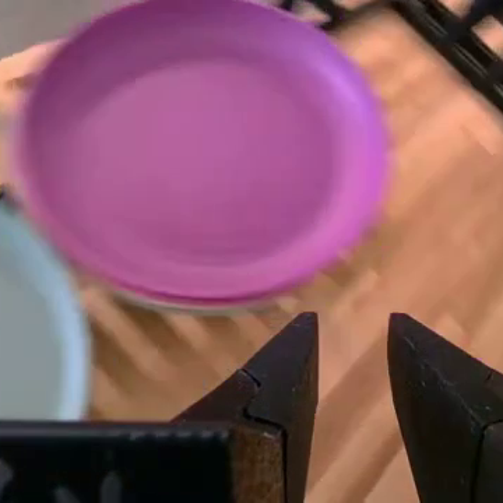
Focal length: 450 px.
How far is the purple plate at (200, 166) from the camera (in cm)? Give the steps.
Real size: about 19.6 cm
Edges: (16, 152), (387, 152)
Size in pixels = 387 - 16 = 371 px
Distance = focal length * real size / size in pixels = 450 * 19.6 / 371 = 23.8 cm
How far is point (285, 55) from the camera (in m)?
0.286
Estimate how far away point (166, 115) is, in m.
0.260
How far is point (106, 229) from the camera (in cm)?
22.2
